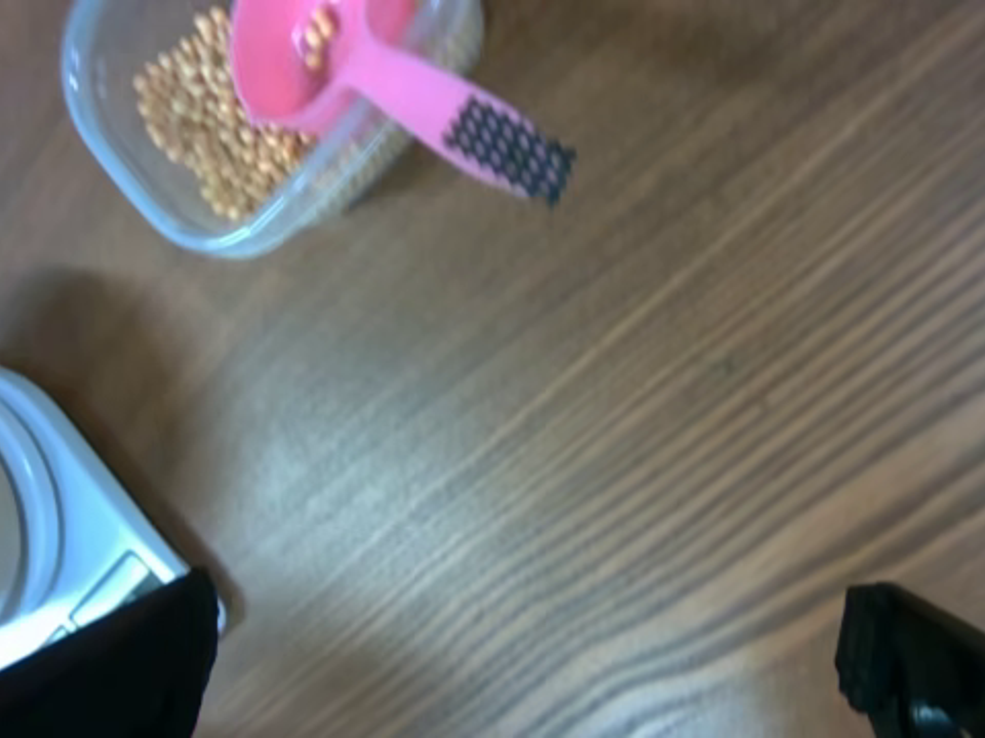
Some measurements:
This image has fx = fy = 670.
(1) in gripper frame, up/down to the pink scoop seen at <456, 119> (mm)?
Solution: 57 millimeters up
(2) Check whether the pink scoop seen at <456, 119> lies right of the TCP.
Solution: no
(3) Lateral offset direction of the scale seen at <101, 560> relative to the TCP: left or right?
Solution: left
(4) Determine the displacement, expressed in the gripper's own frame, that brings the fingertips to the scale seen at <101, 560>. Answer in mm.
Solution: 228 millimeters left / 162 millimeters down / 196 millimeters forward
